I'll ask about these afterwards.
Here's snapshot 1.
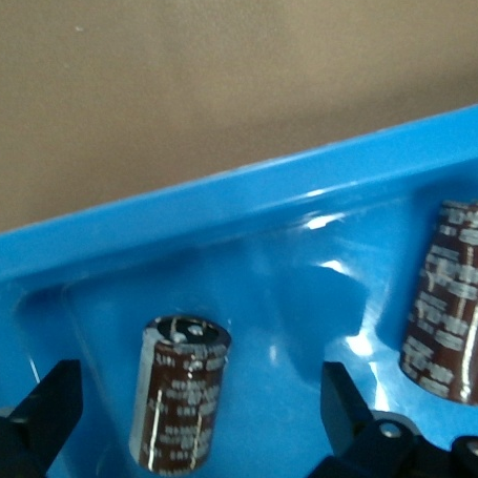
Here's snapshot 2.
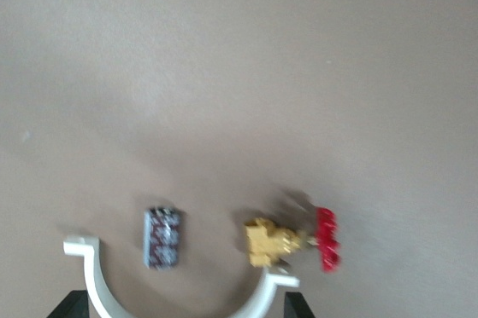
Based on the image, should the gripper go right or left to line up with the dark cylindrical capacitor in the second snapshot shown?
Left.

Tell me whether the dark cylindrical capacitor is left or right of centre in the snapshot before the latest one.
Right.

